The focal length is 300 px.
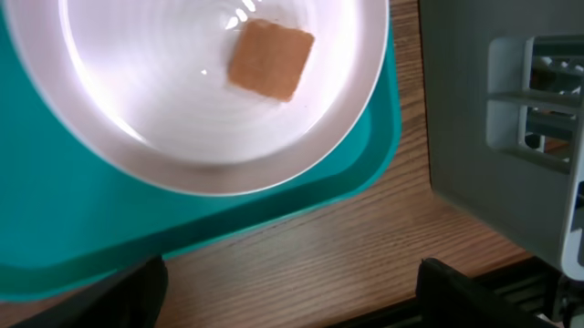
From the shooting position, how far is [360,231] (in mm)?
245

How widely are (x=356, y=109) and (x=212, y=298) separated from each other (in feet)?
0.62

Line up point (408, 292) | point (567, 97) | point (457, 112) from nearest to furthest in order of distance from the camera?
point (567, 97) → point (457, 112) → point (408, 292)

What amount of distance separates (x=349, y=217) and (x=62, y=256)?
8.18 inches

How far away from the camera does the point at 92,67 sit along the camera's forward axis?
0.16 meters

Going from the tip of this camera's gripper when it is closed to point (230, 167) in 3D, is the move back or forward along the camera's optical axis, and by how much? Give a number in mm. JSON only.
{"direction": "forward", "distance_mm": 100}

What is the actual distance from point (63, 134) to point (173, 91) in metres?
0.07

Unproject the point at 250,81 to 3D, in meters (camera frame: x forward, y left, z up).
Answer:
(0.160, 0.023, 0.045)

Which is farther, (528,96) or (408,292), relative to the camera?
(408,292)

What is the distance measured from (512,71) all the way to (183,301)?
0.27 meters

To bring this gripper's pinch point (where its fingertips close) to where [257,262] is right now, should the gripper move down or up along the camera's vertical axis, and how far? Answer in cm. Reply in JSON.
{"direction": "down", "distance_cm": 4.5}

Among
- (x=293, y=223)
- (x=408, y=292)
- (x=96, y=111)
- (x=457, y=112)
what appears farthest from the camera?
(x=408, y=292)

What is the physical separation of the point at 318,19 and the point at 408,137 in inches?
4.25

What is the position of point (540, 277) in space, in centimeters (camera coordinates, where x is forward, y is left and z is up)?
(28.6, -24.2, -11.0)

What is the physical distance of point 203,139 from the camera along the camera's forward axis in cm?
18.8

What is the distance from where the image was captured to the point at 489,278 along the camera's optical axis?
289 millimetres

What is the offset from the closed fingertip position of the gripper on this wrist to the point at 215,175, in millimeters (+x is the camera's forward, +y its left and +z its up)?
(96, 49, 27)

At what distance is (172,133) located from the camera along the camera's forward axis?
0.599ft

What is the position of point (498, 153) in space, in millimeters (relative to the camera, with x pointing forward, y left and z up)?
(166, -116, 6)

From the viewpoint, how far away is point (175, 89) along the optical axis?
0.17 metres

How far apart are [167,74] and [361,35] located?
11.7 cm

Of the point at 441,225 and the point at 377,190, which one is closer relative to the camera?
the point at 377,190

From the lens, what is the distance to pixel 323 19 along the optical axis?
17.4 centimetres

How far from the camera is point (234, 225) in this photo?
204mm

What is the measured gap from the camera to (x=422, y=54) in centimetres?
20.0

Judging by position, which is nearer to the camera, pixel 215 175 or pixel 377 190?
pixel 215 175

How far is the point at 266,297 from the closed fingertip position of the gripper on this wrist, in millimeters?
177
